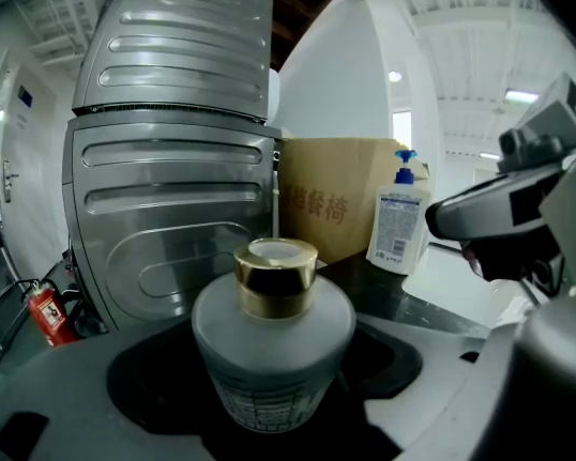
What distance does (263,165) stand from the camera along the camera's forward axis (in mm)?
418

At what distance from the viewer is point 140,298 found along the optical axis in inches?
10.61

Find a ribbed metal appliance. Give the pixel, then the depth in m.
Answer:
(177, 180), 0.288 m

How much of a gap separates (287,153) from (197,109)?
438mm

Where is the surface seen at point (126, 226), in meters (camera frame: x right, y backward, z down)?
(-0.323, -0.235, -0.013)

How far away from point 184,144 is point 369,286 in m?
0.433

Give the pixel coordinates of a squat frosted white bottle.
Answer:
(273, 357)

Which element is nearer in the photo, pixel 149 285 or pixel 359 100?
pixel 149 285

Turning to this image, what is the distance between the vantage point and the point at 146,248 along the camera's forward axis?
0.883ft

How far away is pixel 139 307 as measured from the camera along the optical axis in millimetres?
268

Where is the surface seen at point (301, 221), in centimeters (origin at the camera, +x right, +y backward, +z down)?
(5.4, -64.7, -3.4)

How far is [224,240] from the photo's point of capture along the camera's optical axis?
1.283ft

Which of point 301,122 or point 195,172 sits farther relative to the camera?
point 301,122

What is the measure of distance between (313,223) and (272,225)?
7.11 inches

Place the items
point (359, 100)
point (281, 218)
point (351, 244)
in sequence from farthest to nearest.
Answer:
1. point (359, 100)
2. point (281, 218)
3. point (351, 244)

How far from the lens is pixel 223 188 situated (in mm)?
362

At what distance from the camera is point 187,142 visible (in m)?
0.283

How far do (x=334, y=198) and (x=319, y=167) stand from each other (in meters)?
0.124

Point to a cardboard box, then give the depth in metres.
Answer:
(337,198), 0.510 metres

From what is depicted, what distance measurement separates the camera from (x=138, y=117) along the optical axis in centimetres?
20.1
